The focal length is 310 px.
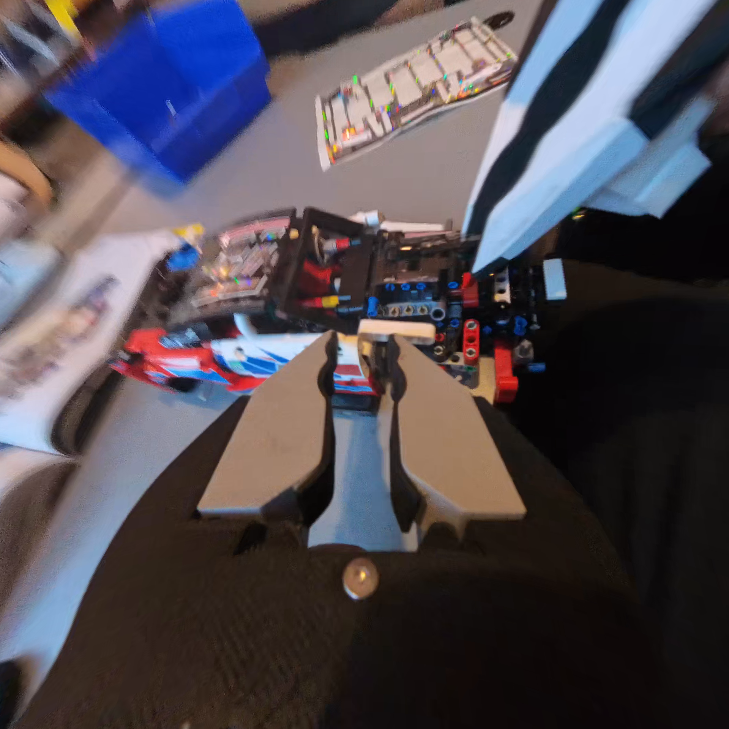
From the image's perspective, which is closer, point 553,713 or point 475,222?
point 553,713

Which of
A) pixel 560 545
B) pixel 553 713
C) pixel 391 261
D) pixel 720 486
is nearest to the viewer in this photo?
pixel 553 713

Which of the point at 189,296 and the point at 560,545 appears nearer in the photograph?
the point at 560,545

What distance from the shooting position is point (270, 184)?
0.342m

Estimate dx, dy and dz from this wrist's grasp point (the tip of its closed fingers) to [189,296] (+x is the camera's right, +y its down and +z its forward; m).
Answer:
(-0.105, -0.026, 0.033)

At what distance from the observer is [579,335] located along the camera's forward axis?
277 mm

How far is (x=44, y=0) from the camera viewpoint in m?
1.294

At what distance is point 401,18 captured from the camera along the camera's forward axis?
1.469ft

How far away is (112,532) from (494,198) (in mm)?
303

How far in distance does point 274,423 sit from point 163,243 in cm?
38.4

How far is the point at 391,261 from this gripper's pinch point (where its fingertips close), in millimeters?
47

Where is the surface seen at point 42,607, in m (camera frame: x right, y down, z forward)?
(-0.210, 0.159, 0.200)

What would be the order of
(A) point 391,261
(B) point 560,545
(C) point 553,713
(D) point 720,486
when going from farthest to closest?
(D) point 720,486 → (A) point 391,261 → (B) point 560,545 → (C) point 553,713

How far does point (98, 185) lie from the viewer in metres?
0.527

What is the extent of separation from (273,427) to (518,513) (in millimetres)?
61

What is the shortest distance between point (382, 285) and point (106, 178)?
0.649m

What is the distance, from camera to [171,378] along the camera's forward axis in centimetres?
21.8

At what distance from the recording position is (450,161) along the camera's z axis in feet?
0.856

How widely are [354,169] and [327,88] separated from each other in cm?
19.6

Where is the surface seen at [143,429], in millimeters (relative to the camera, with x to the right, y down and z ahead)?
(-174, 52, 241)

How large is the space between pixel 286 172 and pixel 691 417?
1.384 ft

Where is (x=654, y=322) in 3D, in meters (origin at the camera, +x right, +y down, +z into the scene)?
(0.236, -0.034, 0.249)

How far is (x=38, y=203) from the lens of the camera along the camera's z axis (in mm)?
398

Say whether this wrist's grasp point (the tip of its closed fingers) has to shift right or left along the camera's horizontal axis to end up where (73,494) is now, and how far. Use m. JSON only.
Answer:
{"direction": "left", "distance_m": 0.222}

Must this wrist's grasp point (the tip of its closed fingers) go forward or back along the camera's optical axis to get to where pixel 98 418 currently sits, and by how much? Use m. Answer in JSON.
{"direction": "forward", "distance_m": 0.111}

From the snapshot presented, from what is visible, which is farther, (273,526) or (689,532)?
(689,532)

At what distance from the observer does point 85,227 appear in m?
0.463
